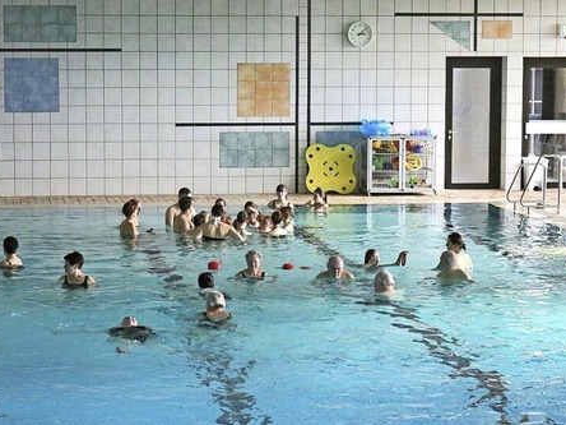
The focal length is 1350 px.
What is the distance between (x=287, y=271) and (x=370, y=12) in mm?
8763

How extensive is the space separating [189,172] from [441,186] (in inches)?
176

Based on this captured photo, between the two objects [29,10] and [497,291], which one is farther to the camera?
[29,10]

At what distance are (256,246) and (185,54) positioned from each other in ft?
20.9

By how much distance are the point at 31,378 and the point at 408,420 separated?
9.72 ft

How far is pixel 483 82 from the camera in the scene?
23529 mm

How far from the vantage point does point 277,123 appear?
902 inches

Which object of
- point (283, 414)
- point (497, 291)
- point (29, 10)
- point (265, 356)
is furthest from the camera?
point (29, 10)

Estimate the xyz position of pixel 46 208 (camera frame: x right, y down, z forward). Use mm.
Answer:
(-3663, -59, 20877)

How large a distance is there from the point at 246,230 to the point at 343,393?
8.74 meters

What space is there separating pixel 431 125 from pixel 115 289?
10487mm

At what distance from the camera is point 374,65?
22990 mm

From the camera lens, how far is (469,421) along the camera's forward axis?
8.86 m

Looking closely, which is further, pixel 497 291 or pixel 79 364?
pixel 497 291

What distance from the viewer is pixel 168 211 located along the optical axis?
62.3 feet

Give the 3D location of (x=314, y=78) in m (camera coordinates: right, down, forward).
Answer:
(0.53, -2.27, 22.89)

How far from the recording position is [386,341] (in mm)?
11496

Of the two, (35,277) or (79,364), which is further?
(35,277)

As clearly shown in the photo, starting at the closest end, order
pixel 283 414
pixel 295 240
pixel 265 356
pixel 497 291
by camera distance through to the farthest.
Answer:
pixel 283 414 < pixel 265 356 < pixel 497 291 < pixel 295 240

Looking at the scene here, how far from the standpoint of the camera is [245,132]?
2283 centimetres

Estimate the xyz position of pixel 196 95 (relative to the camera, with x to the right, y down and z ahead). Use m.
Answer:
(-1.44, -1.97, 22.64)

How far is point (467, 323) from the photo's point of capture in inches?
483

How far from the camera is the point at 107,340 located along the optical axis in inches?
453
